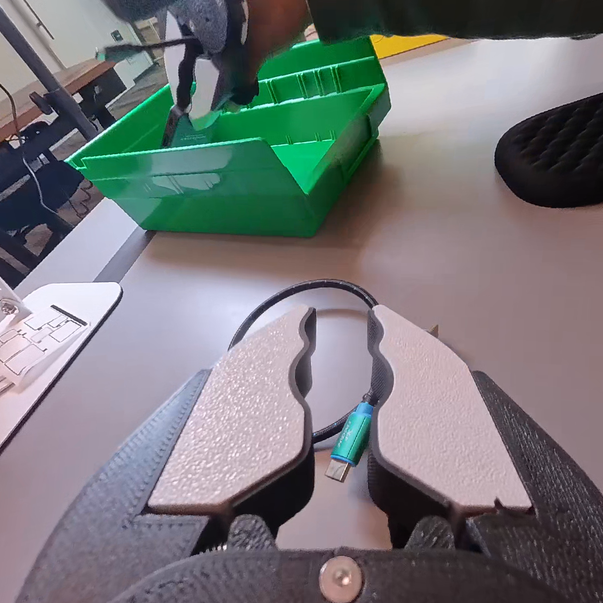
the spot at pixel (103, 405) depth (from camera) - 31 centimeters
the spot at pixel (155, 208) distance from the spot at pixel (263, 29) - 21 centimeters
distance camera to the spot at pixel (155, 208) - 44 centimeters
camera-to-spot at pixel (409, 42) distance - 70 centimeters
